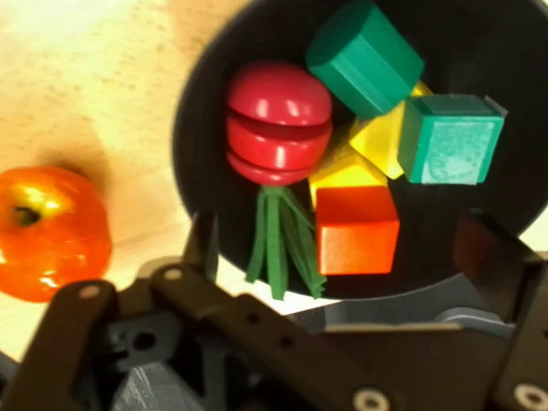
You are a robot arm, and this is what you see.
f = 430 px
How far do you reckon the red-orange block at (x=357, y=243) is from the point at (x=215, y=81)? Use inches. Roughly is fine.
4 in
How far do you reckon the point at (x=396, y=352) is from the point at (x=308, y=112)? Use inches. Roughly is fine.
5 in
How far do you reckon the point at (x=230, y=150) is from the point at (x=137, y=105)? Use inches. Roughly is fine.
3 in
